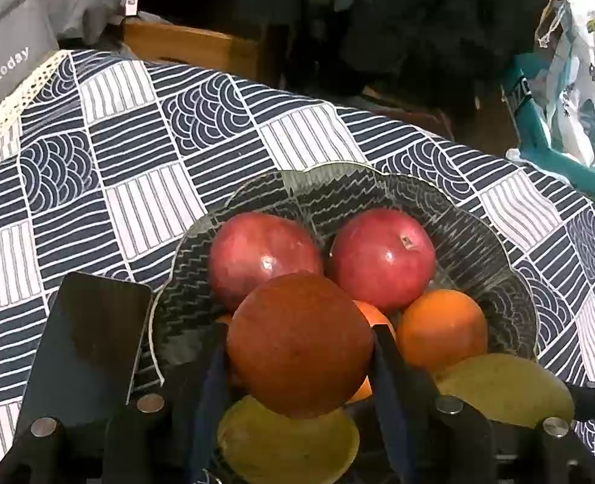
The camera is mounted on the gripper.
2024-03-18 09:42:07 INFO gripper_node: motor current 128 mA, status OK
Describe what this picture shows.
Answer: A gripper holds a round reddish-brown fruit above a dark, clear bowl of red, orange and greenish-yellow fruit on a patterned tablecloth.
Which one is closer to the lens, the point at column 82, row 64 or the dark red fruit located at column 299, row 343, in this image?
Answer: the dark red fruit located at column 299, row 343
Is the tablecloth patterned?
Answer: Yes, the tablecloth has a pattern of dark and white patches with lines and curves.
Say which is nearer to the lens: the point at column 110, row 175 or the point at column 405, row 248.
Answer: the point at column 405, row 248
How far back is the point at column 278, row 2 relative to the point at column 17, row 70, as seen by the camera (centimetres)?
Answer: approximately 15.5 centimeters
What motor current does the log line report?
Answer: 128 mA
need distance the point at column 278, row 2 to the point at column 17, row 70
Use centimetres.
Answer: approximately 36.6 centimeters
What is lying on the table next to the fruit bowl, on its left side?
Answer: A black smartphone is lying next to the bowl on the left.
